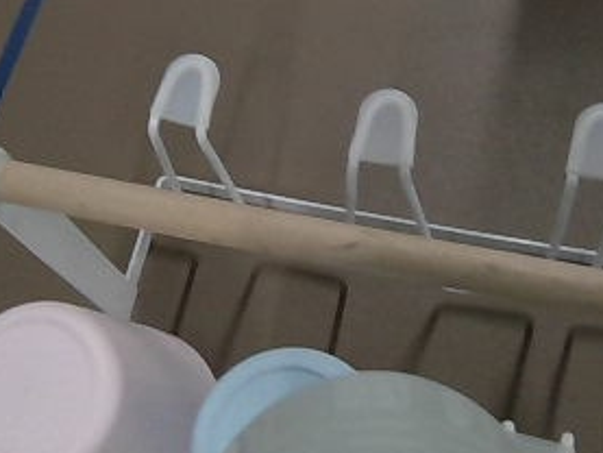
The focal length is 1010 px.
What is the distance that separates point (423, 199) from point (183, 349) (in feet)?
0.535

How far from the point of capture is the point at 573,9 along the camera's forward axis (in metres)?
0.503

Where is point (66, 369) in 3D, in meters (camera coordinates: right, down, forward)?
(-0.070, 0.042, 0.301)

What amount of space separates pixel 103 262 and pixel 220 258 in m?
0.069

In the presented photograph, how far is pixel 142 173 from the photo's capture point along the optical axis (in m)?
0.499

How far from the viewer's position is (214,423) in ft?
0.958

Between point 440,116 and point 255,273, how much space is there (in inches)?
4.68

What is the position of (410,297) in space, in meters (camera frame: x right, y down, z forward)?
(0.049, 0.032, 0.459)

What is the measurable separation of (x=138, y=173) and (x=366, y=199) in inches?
4.51

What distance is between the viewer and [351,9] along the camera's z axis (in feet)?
1.698

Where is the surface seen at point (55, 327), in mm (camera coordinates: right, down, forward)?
(-74, 31, 306)

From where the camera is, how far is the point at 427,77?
19.65 inches

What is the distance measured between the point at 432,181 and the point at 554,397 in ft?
0.373

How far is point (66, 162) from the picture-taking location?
506mm

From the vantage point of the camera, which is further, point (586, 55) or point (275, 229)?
point (586, 55)

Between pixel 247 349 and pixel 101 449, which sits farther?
pixel 247 349

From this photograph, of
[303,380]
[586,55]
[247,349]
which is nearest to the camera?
[303,380]

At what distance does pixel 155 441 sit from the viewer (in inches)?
12.46

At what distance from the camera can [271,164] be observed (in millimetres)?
492

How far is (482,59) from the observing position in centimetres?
49.9

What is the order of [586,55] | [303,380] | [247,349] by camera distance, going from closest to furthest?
[303,380], [247,349], [586,55]

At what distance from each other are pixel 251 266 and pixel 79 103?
0.428 feet

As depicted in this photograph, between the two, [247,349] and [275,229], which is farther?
[247,349]
